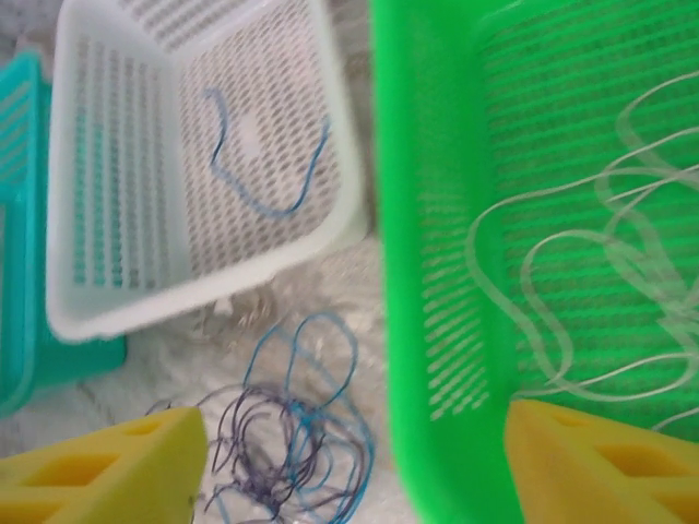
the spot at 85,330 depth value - 28.9 centimetres
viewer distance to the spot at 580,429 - 7.5 centimetres
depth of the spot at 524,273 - 26.4 centimetres
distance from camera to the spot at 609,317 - 23.9 centimetres
